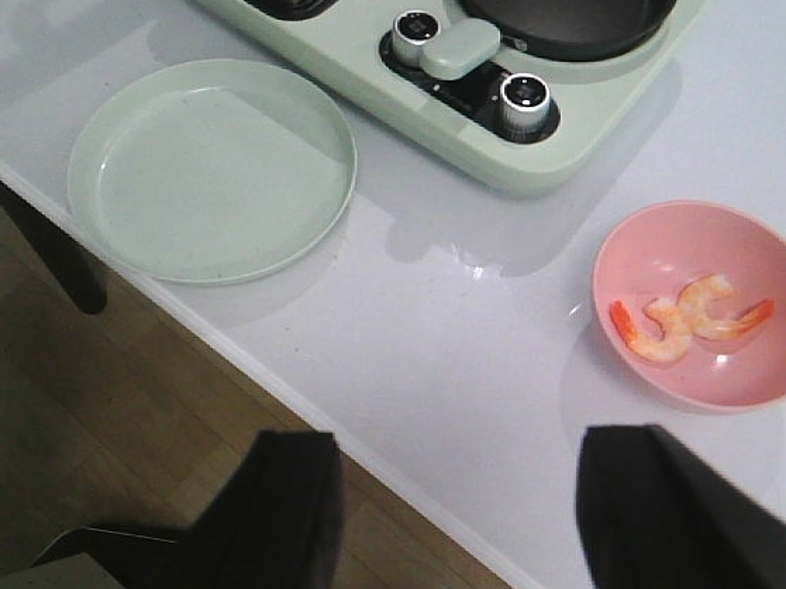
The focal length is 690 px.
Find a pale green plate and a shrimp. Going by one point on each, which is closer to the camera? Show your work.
Pale green plate: pixel (211, 174), depth ≈ 47.2 cm
Shrimp: pixel (668, 350), depth ≈ 42.6 cm
Comparison: 42.6 < 47.2
Closer: shrimp
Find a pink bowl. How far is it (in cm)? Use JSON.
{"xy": [671, 244], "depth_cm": 43.7}
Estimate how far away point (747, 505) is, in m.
0.083
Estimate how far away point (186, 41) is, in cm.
53.6
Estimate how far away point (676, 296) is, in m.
0.445
